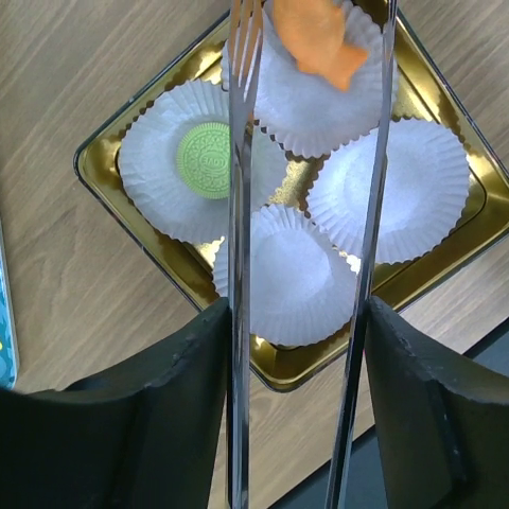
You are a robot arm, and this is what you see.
Which direction, right or left in the image, do you nudge the green cookie at (x=206, y=160) to move it nearer the orange fish-shaped cookie at (x=320, y=37)?
Right.
To guard the orange fish-shaped cookie at (x=320, y=37) against a sideways collision with the green cookie at (x=206, y=160), on which side of the orange fish-shaped cookie at (x=320, y=37) should a bumper go, left or right?
Left.
In an unaltered print of this photo, which half, left or right, should you tell a friend to check for the part of the gold tray at (x=479, y=202)?
Right.
To keep the part of the gold tray at (x=479, y=202) in the shot while discarding one half, right or left, which half goes?
Left.
